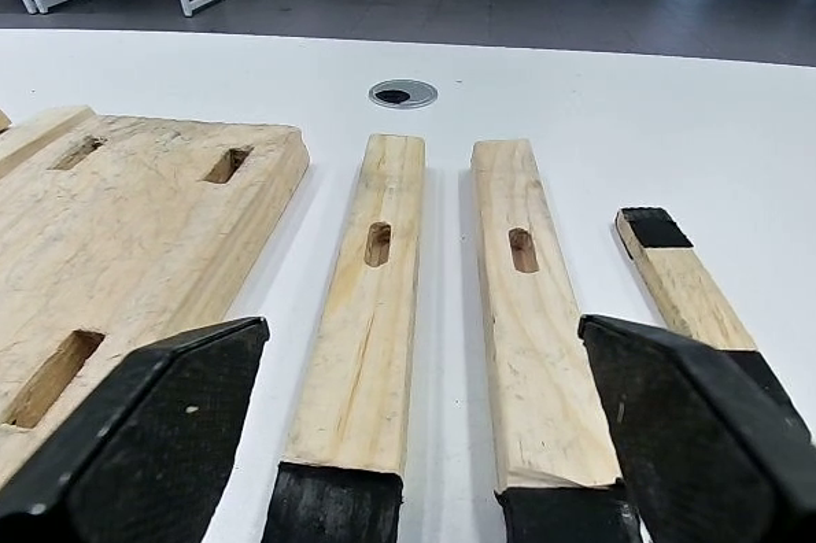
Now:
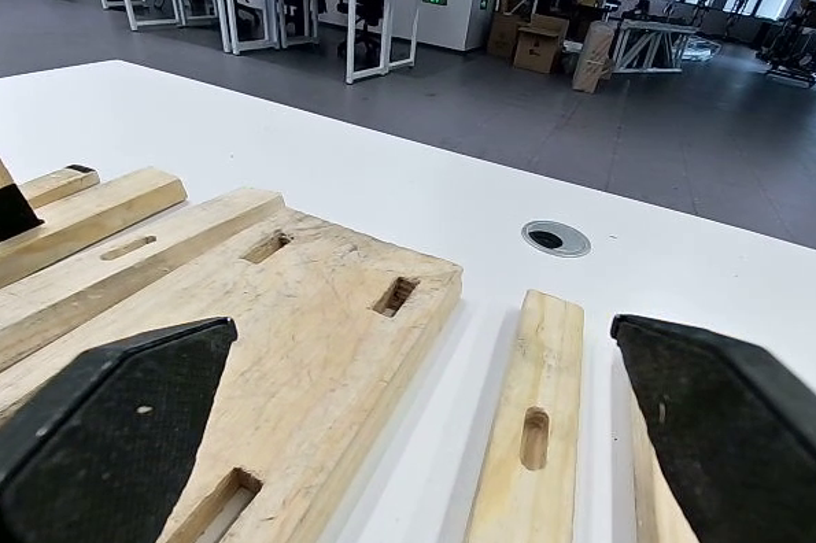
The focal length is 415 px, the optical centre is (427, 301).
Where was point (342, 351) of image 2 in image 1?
[173, 219]
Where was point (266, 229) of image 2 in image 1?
[74, 138]
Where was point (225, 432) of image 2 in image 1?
[59, 307]
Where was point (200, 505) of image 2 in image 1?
[45, 366]
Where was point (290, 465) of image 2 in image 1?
[131, 314]
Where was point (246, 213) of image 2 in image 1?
[51, 132]
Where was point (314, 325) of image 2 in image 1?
[140, 206]
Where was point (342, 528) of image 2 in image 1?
hidden
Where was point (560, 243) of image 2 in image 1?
[407, 97]
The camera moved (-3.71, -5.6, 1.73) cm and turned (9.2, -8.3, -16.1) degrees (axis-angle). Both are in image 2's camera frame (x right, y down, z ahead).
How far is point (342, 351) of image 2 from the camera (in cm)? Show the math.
Match in image 1: (173, 219)
Lens distortion: small
Corrected for the turn = (173, 219) rotated by (-9.2, 8.3, 16.1) degrees = (275, 237)
Shift in y = 237 - 351 = -114 px
Pixels from centre = 237 - 301 = -64 px
Depth = (focal length * move down - pixels from centre * move ahead) / shift = (415 * (-5.6) - (-64) * 1.73) / (-114) = (-2324 - (-110.72)) / (-114) = -2213.28 / (-114) = 19.4 cm
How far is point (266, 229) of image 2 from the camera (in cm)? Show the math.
Match in image 1: (74, 138)
Lens distortion: small
Corrected for the turn = (74, 138) rotated by (-9.2, 8.3, 16.1) degrees = (223, 152)
Shift in y = 152 - 229 = -77 px
Pixels from centre = 152 - 301 = -149 px
Depth = (focal length * move down - pixels from centre * move ahead) / shift = (415 * (-5.6) - (-149) * 1.73) / (-77) = (-2324 - (-257.77)) / (-77) = -2066.23 / (-77) = 26.8 cm
